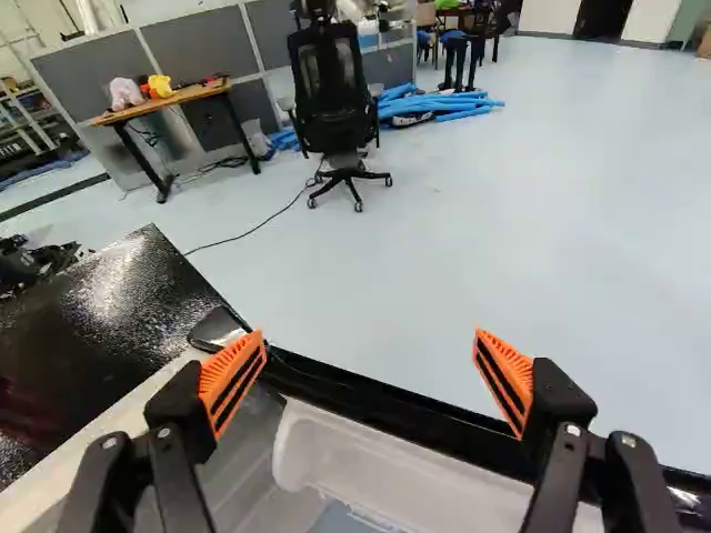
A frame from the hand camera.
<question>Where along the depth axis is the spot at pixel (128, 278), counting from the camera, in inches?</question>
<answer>15.2 inches.</answer>
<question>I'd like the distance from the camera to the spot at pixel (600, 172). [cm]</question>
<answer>181.3 centimetres.</answer>
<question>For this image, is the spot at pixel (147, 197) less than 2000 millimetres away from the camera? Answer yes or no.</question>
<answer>No.</answer>
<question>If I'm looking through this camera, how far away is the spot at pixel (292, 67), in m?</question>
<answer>1.402 metres.</answer>
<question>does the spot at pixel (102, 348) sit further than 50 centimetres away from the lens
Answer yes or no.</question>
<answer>No.</answer>
